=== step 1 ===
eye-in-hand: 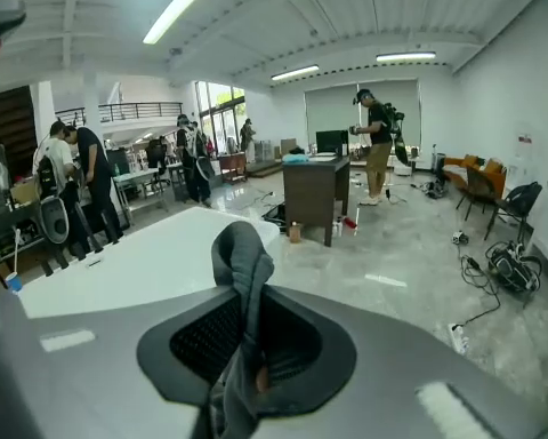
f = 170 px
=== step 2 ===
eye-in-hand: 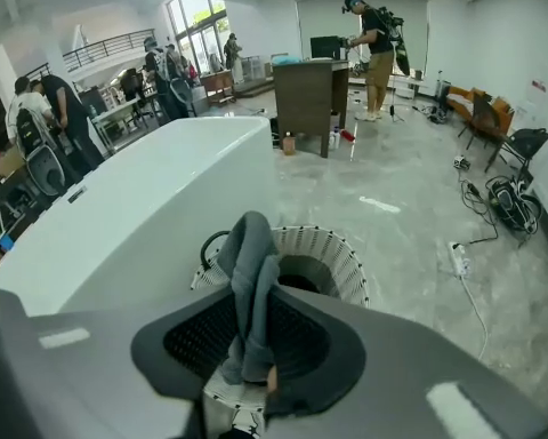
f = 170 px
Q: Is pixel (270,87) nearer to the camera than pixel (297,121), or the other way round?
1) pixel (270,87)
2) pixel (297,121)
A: 2
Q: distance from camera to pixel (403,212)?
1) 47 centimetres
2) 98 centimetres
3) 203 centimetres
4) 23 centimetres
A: 2
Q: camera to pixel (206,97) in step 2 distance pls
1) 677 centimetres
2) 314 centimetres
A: 2
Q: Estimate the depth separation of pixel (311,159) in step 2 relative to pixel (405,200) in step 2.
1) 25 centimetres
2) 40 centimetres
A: 2
